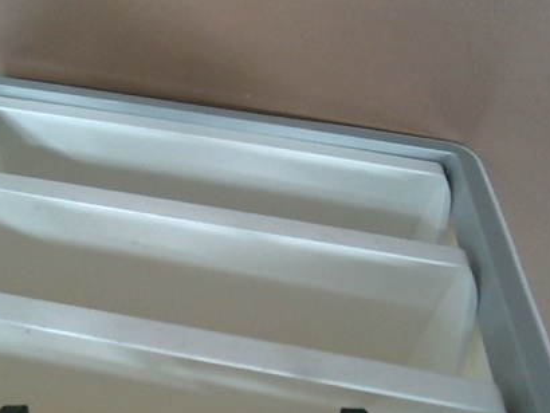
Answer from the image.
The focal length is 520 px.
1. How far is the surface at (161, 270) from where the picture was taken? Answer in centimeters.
Looks like 24.3 cm.
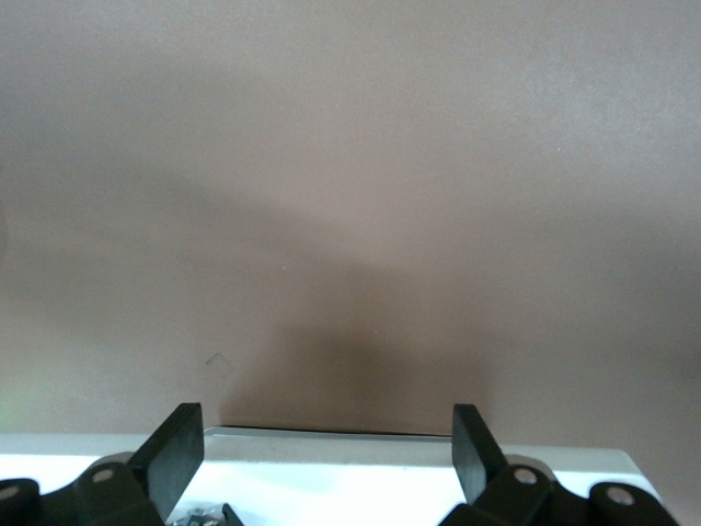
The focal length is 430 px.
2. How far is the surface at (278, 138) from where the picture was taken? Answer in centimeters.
Looks like 31.9 cm.
